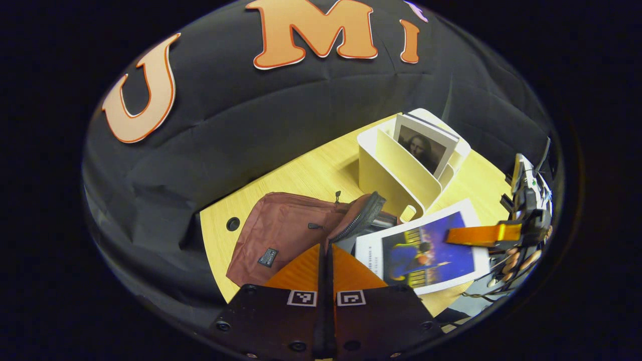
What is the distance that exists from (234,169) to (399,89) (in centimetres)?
75.8

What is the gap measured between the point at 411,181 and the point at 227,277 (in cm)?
50.0

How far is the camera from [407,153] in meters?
0.335

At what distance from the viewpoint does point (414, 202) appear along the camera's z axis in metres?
0.284

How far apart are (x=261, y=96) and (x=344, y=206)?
35.1 cm

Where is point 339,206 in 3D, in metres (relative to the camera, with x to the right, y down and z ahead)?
(0.045, 0.057, 0.356)

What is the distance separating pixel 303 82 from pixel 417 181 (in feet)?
1.324

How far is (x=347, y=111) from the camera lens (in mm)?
503

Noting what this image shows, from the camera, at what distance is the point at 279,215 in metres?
0.347

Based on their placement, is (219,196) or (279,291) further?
(219,196)

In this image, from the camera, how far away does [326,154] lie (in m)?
0.599

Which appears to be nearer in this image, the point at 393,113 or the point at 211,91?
the point at 211,91

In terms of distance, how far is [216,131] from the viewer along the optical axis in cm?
30.8

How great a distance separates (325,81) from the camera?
354mm

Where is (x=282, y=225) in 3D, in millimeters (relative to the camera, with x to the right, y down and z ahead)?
(-83, 104, 339)

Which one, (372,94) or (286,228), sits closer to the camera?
(286,228)

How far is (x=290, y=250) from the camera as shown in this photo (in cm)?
31.5

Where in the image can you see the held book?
(426, 253)

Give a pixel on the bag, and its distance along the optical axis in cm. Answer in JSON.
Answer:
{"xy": [286, 235], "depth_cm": 33.0}
